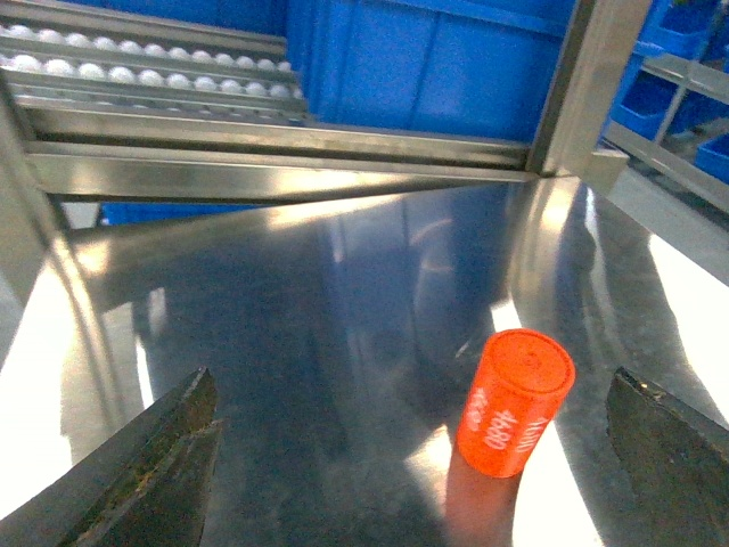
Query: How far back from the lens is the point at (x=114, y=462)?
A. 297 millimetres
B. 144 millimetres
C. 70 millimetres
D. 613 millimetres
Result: C
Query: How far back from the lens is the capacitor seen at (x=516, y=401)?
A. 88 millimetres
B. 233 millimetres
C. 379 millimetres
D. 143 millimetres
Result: B
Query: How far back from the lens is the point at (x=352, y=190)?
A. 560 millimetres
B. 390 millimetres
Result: A
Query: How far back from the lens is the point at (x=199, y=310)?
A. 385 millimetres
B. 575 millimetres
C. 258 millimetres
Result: A
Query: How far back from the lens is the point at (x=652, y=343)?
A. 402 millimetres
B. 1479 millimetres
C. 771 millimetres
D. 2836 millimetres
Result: A
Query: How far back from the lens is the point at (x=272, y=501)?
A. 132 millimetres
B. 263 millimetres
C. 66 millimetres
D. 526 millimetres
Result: B
